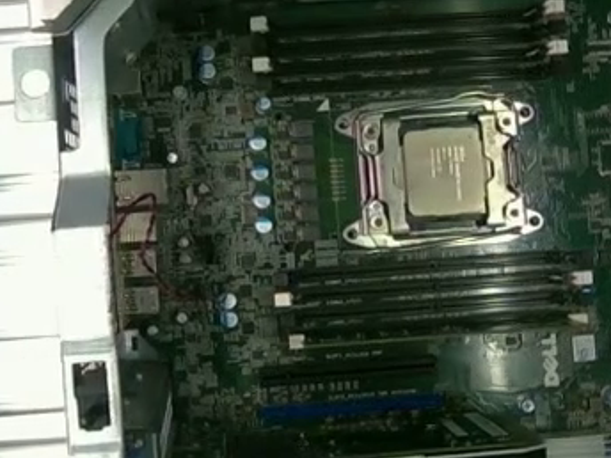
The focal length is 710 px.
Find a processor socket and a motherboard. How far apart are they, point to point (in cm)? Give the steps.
Processor socket: pixel (439, 169), depth ≈ 35.2 cm
Motherboard: pixel (411, 226), depth ≈ 35.3 cm
Gap in the image plane ≈ 3.2 cm
Depth gap = 35.3 − 35.2 = 0.1 cm
Distance = √(gap in the image plane² + depth gap²) = √(3.2² + 0.1²) = 3.2 cm
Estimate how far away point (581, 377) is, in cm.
35.7
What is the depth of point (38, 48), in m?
0.223
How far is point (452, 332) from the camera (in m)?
0.356
